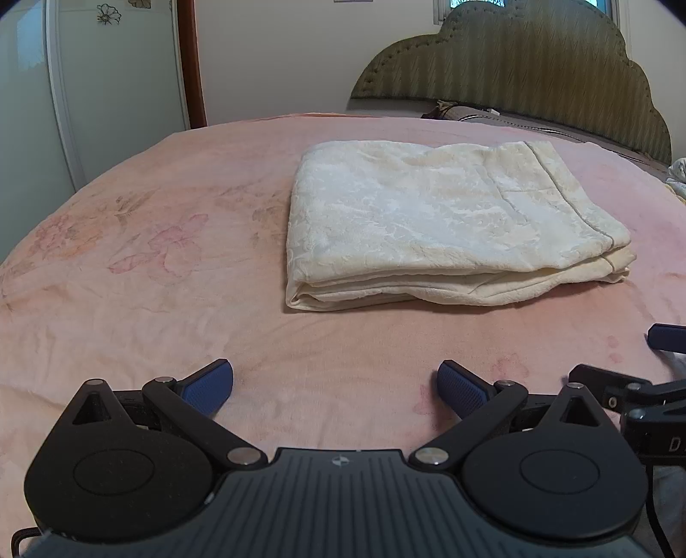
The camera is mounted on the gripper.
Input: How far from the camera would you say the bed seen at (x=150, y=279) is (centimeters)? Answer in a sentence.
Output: The camera sees the bed seen at (x=150, y=279) at a depth of 21.2 cm.
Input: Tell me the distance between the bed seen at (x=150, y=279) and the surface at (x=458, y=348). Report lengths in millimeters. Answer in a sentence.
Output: The direct distance between the bed seen at (x=150, y=279) and the surface at (x=458, y=348) works out to 214 mm.
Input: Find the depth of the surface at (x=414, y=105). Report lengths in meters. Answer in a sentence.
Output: The z-distance from the camera to the surface at (x=414, y=105) is 1.269 m.
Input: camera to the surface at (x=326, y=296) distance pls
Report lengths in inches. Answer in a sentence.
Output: Seen from the camera, the surface at (x=326, y=296) lies at a depth of 6.9 in.
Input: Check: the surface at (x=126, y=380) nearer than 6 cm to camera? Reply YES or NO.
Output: NO
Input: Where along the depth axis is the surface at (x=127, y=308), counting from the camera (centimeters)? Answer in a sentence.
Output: The surface at (x=127, y=308) lies at roughly 18.9 cm from the camera.
